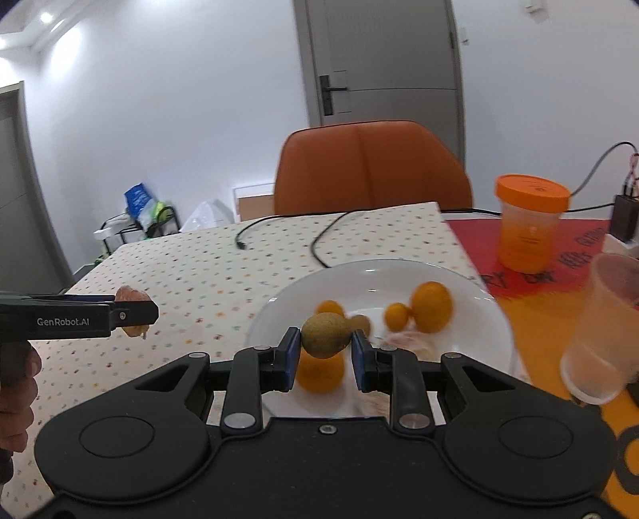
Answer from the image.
i need the depth for pixel column 419, row 411
In mm, please. A rough figure will do. Just the number.
60
Looking at this photo, would you say pixel column 454, row 175 is nearer to the camera than pixel column 320, row 32? (yes/no)
Yes.
checking depth order, pixel column 465, row 42 or pixel column 447, row 128 nearer the camera?
pixel column 465, row 42
Work out how far pixel column 126, row 310 is from the camera's viewpoint. In mm, please. A rough figure will do. Just the number.
162
Depth to pixel column 300, row 496, please. In mm, please. A rough figure will do. Just the number.
37
